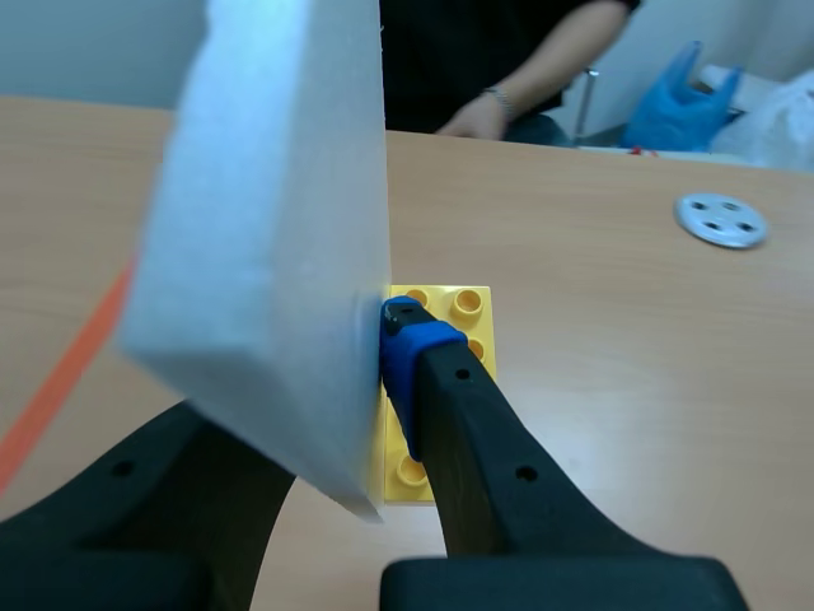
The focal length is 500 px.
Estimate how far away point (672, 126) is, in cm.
161.5
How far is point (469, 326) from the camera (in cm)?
15.7
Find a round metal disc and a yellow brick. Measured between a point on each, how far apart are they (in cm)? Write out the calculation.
Round metal disc: at (721, 219), depth ~ 45.2 cm
Yellow brick: at (480, 326), depth ~ 15.7 cm
Gap across the image ~ 27.4 cm
Depth gap = 45.2 - 15.7 = 29.5 cm
Distance = sqrt(gap across the image**2 + depth gap**2) = sqrt(27.4**2 + 29.5**2) = 40.3 cm
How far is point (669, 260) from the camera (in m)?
0.41
